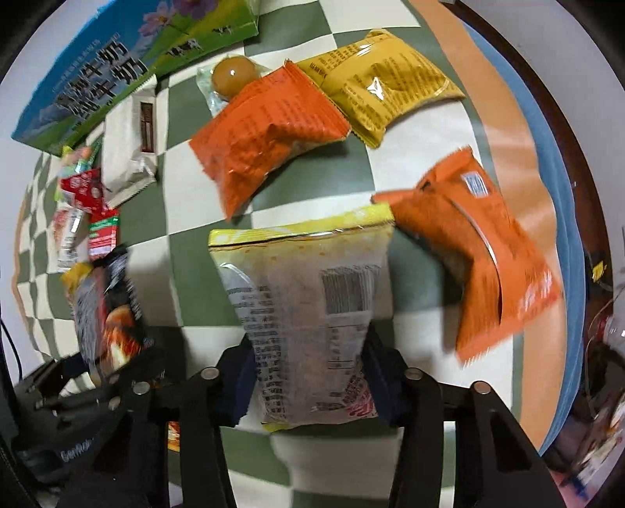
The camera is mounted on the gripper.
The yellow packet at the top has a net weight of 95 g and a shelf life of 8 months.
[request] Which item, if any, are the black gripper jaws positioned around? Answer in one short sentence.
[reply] The jaws are around the pale plastic packet with a yellow top edge.
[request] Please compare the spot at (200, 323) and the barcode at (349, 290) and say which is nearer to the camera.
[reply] barcode at (349, 290)
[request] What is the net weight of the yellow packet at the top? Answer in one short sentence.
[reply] The yellow packet has a net weight of 95 g.
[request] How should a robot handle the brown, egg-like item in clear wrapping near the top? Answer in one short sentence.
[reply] Hold it gently so that it is not crushed.
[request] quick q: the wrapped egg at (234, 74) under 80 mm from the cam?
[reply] no
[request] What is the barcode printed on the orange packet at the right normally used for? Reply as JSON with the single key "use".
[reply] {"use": "being scanned to identify the product"}
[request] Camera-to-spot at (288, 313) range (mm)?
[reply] 91
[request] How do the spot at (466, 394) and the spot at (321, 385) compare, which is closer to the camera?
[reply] spot at (466, 394)
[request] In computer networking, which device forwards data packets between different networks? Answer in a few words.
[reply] A router
